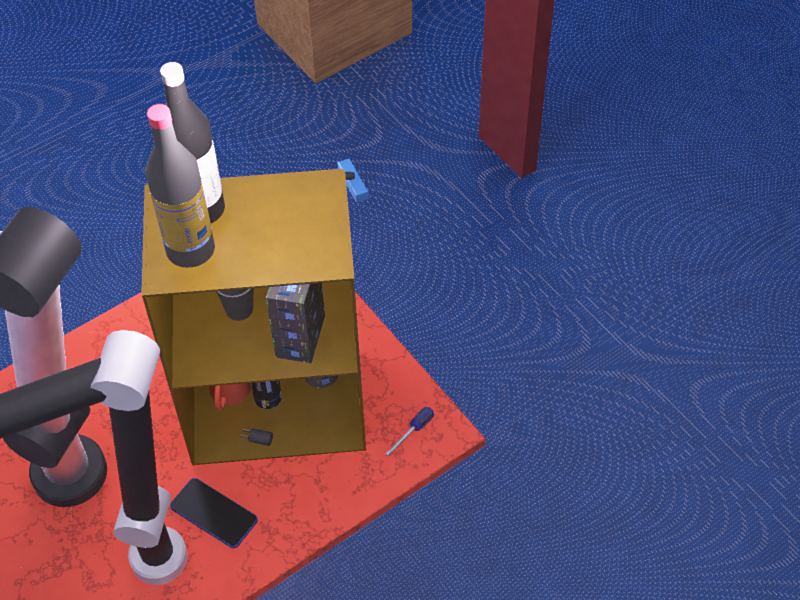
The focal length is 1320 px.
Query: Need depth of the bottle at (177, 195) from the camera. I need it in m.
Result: About 1.88 meters.
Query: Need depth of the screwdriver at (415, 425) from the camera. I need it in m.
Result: About 2.44 meters.
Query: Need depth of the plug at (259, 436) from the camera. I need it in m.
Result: About 2.43 meters.
